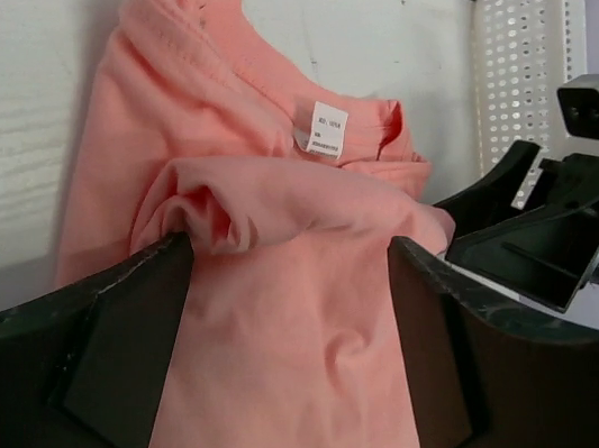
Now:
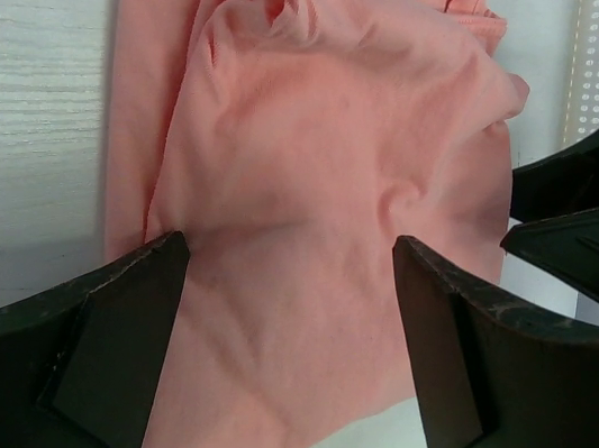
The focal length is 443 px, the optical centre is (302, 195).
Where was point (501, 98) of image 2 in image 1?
hidden
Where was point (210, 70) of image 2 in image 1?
hidden
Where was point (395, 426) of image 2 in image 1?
out of view
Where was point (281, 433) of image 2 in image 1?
out of view
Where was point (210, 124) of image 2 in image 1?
hidden
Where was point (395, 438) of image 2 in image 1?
out of view
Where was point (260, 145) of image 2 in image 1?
[176, 435]
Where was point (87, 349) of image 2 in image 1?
on the gripper
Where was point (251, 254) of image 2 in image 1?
out of view
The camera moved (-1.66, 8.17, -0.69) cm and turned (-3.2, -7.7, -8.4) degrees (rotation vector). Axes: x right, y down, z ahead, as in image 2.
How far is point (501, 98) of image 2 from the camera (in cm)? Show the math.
Match in image 1: hidden, so can't triangulate
Depth by eye ≈ 23.2 cm
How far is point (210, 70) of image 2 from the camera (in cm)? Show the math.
Match in image 1: hidden, so can't triangulate
Depth by eye ≈ 14.2 cm
